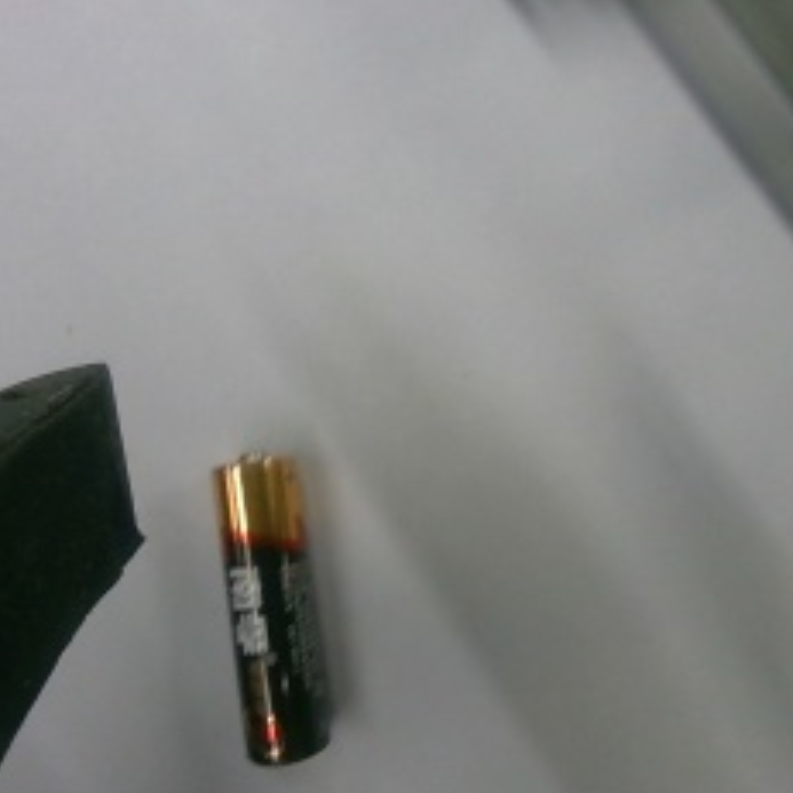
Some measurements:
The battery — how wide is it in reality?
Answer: 0.5 in
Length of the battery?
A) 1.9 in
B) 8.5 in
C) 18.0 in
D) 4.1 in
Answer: A) 1.9 in
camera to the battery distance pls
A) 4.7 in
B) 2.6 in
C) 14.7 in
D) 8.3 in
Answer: A) 4.7 in
